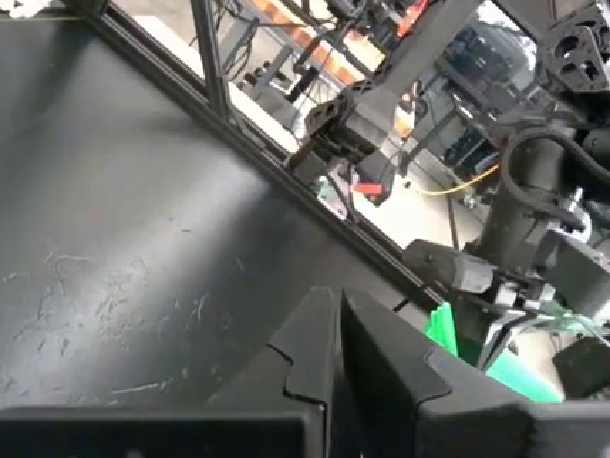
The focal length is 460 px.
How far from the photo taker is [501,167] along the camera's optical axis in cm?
34.6

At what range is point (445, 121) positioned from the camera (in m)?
3.924

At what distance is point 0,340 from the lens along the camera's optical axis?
27.2cm

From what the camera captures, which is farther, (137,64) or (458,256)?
(137,64)

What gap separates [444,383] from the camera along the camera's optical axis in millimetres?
65

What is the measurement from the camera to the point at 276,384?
0.208 ft

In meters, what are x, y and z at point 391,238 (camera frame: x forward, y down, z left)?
(0.713, 0.014, -0.131)

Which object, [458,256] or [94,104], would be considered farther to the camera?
[94,104]

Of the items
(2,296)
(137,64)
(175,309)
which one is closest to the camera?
(2,296)

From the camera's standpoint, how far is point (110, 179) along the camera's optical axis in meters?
0.430

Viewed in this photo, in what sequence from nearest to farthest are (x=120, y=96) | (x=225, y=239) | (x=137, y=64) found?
(x=225, y=239)
(x=120, y=96)
(x=137, y=64)

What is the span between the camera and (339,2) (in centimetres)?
138.8

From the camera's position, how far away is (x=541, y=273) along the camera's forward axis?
325mm

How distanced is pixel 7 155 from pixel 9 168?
1.5 centimetres

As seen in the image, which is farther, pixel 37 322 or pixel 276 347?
pixel 37 322

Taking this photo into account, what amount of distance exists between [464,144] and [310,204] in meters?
3.521

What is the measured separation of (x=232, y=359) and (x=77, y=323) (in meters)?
0.122

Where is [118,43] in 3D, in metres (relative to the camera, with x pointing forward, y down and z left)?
(0.610, -0.242, 0.243)

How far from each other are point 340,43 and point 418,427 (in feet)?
5.377

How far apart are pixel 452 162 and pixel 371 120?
11.669ft

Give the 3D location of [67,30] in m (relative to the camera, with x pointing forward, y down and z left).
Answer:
(0.558, -0.237, 0.284)

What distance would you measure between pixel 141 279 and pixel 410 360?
0.336 m

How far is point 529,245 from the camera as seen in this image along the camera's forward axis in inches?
12.78
